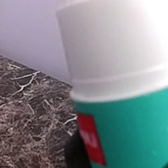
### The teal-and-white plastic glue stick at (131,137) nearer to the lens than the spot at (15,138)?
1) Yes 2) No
1

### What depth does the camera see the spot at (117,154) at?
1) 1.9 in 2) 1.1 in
1

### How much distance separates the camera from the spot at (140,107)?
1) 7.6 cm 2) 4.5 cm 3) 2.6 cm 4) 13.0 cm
2

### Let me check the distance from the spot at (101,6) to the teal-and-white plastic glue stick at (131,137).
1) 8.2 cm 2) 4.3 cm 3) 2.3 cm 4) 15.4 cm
3

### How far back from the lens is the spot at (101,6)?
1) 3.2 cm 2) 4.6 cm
2

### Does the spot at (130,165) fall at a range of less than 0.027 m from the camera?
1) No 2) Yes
1

